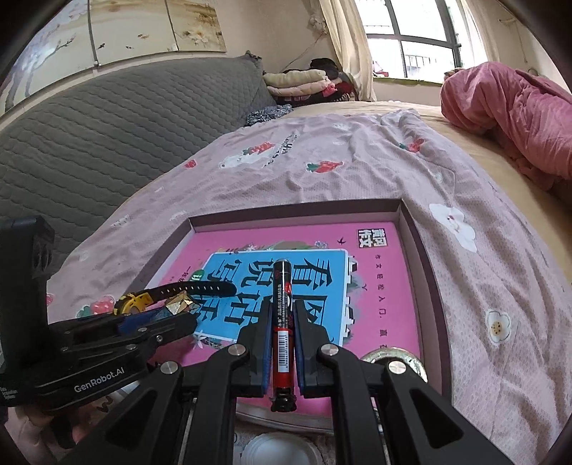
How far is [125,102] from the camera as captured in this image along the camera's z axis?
52.9 centimetres

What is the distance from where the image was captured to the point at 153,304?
0.212 m

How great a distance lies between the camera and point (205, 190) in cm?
45.5

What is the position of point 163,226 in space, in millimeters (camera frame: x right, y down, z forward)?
(-229, -45, 372)

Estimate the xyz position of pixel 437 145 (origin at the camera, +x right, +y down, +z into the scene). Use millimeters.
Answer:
(321, -219, 337)

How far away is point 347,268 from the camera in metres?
0.203

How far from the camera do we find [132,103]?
1.831 feet

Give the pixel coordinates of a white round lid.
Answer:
[279, 449]

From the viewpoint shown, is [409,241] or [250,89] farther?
[250,89]

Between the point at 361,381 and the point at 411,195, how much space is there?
277mm

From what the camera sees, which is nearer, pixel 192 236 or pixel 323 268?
pixel 323 268

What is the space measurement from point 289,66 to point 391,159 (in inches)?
93.22

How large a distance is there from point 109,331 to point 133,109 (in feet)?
2.877

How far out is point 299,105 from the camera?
151.4 cm

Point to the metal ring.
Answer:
(391, 354)

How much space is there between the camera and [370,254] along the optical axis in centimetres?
20.8

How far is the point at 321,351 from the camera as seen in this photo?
73 millimetres

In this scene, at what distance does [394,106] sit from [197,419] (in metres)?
1.488

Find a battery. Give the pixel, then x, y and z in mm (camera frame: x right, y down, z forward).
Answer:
(282, 315), at (-1, 33, 108)

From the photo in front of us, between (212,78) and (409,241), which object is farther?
(212,78)
